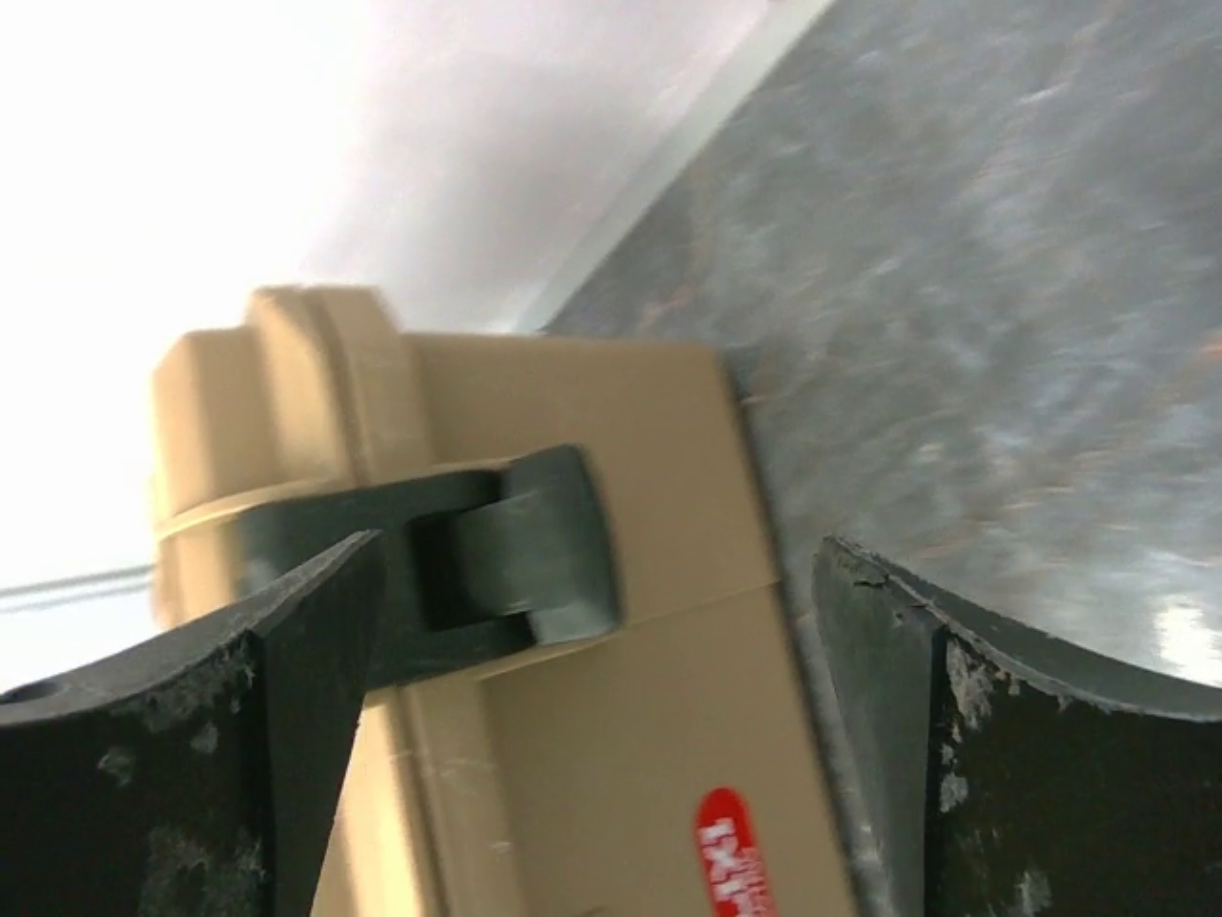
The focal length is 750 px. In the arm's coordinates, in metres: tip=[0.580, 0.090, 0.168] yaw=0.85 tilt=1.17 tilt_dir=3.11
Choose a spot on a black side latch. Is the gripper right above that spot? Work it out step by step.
Black side latch: pixel (499, 554)
Where the gripper would land: (1001, 488)
Gap right in the image: about -0.052 m
Gap up in the image: about -0.011 m
Image right, in the arm's axes = (cos(yaw), sin(yaw)) = (cos(0.85), sin(0.85)) = (0.660, 0.751)
Image up, in the arm's axes = (-sin(yaw), cos(yaw)) = (-0.751, 0.660)
Move = gap right * image right + gap up * image up = -0.052 * (0.660, 0.751) + (-0.011) * (-0.751, 0.660) = (-0.026, -0.046) m
Target = tip + move = (0.580, 0.090) + (-0.026, -0.046) = (0.554, 0.044) m
Distance to move = sqrt((-0.026)^2 + (-0.046)^2) = 0.053 m
Lined up (within 0.02 m)? 0.053 >= 0.02, so no
